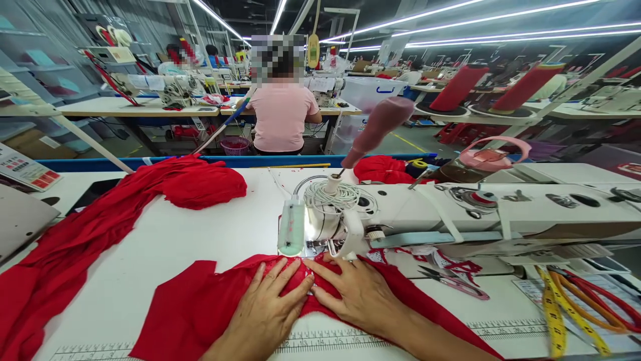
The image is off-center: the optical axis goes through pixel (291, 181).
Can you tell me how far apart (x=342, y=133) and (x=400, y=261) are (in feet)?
5.271

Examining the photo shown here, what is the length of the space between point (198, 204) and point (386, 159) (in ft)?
1.812

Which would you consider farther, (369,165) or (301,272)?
(369,165)

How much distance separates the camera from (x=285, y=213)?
18.6 cm

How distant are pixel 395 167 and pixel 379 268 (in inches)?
13.29

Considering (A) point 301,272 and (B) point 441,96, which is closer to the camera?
(A) point 301,272

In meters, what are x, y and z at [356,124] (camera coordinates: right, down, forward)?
(0.631, -0.732, 1.530)

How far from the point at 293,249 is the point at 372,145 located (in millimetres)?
139

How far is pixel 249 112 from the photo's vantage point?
100.4 centimetres

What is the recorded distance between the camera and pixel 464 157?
414mm

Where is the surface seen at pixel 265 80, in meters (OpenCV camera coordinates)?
(-0.209, -1.093, 1.282)

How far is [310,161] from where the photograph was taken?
2.269 feet

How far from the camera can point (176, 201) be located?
0.386 metres

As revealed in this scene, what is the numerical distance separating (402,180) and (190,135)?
190.9 cm

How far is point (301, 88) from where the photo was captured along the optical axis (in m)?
0.840

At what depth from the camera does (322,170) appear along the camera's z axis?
572 millimetres

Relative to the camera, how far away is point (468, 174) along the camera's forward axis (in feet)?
1.540

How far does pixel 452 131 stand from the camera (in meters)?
2.481

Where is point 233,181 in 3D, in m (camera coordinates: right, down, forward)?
(-0.151, -0.002, 0.416)

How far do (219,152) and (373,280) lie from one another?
6.190 ft
